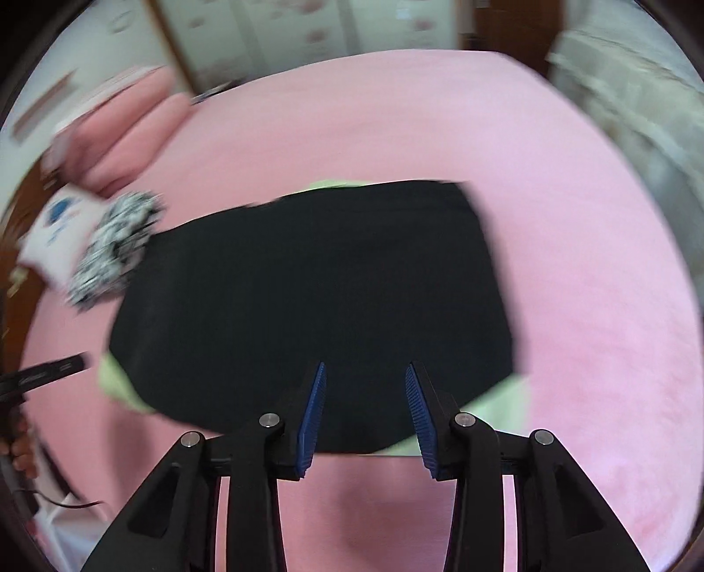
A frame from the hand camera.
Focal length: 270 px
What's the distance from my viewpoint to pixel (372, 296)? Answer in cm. approximately 30 centimetres
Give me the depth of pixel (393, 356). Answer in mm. approximately 269 millimetres
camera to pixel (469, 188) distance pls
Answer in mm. approximately 372 millimetres
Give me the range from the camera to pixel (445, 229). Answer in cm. approximately 34 centimetres
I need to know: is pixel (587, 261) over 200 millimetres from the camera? yes
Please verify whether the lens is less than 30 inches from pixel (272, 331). yes
